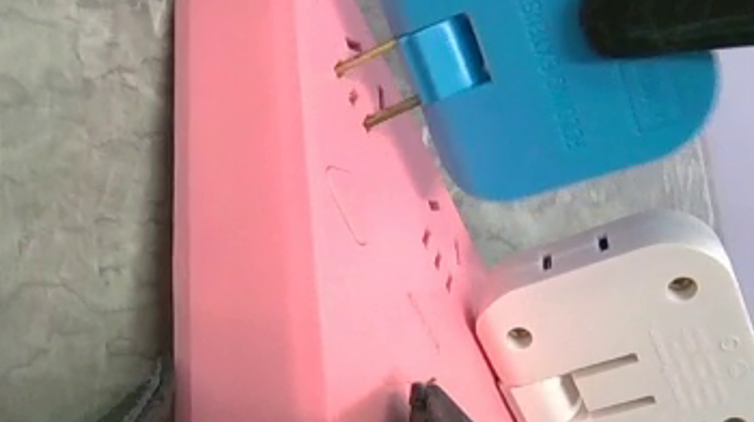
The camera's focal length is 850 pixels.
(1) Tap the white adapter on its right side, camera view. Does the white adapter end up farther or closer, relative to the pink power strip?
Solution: closer
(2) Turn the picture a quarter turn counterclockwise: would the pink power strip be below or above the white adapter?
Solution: below
